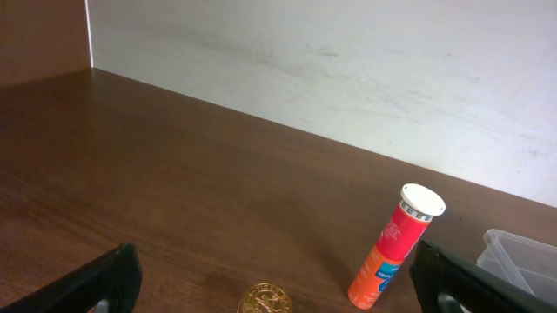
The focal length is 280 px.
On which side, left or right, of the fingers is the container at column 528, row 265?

right

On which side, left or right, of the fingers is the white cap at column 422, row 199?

right

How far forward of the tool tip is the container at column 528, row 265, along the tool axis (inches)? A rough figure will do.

about 5 inches

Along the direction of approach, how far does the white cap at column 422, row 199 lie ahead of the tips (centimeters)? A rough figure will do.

about 11 centimeters

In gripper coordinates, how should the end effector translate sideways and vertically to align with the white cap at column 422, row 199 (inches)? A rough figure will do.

right by 4 inches, down by 2 inches

